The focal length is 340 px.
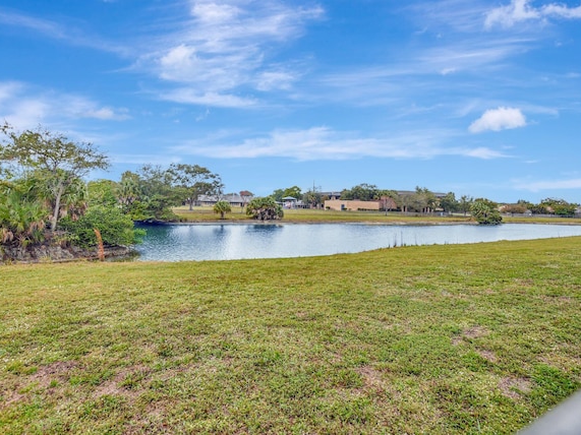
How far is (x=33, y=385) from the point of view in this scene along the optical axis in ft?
10.3

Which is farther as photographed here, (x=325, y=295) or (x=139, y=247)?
(x=139, y=247)

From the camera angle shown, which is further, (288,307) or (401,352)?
(288,307)

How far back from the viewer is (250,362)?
3.58 metres

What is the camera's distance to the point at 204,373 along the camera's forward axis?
132 inches

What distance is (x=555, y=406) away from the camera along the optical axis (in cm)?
304

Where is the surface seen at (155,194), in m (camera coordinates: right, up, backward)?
(-19.78, 3.30, -48.91)

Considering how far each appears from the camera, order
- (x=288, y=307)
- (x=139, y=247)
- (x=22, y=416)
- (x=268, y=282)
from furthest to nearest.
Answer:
(x=139, y=247), (x=268, y=282), (x=288, y=307), (x=22, y=416)

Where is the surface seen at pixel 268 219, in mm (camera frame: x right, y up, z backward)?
(-3727, -289, -55445)

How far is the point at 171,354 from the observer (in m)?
3.75

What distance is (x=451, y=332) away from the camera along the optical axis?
4.48 meters

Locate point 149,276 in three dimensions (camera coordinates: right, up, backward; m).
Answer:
(-3.22, -1.36, -7.62)

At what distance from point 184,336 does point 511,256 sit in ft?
33.3

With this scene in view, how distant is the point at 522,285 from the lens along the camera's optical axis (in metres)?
6.86

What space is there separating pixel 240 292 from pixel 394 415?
3.87 meters

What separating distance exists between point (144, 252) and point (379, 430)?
22.5 metres

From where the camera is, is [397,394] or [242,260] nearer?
[397,394]

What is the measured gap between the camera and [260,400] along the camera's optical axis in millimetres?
2948

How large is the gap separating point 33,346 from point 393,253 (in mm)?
10527

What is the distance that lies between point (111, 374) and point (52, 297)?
11.1 feet

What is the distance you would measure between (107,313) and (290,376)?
3150mm

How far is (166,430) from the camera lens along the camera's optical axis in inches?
102

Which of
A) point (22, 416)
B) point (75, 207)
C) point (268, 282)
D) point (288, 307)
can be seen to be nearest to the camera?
point (22, 416)
